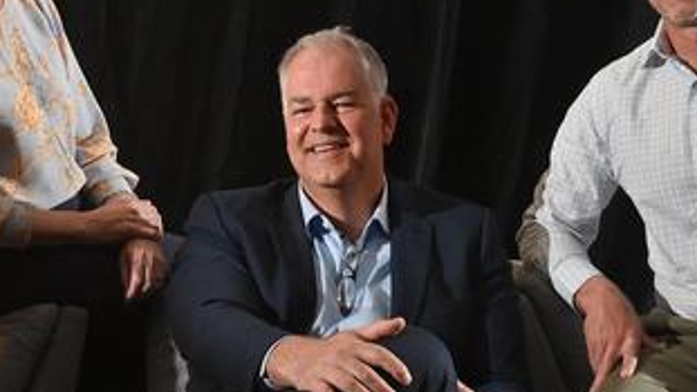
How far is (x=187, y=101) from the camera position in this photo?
5.02 m

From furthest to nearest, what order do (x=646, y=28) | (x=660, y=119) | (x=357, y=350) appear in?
1. (x=646, y=28)
2. (x=660, y=119)
3. (x=357, y=350)

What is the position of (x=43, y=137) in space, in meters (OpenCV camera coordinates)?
(-0.58, -0.11, 4.22)

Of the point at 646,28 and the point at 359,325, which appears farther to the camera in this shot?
the point at 646,28

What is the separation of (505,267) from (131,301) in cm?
73

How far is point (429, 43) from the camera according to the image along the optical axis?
5.20 metres

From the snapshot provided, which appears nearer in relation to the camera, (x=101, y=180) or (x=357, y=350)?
(x=357, y=350)

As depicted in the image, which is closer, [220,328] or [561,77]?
[220,328]

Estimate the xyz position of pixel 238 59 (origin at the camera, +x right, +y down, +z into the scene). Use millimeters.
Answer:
(-249, -310, 5008)

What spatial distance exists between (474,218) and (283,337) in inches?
18.3

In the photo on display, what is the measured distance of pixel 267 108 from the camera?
5117mm

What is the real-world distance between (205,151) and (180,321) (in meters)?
1.34

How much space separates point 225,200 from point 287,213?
0.12 metres

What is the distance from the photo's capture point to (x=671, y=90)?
13.4ft

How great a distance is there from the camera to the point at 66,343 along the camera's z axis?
4044mm

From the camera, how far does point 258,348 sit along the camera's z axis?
140 inches

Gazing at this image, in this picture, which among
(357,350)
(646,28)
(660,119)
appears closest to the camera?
(357,350)

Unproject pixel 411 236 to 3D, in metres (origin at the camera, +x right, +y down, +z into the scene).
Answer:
(0.11, 0.07, 3.80)

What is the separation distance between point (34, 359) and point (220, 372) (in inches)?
21.1

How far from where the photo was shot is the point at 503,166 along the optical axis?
209 inches

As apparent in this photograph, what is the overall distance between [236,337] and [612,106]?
959 millimetres

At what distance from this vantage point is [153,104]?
196 inches

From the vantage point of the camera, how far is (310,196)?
3854mm
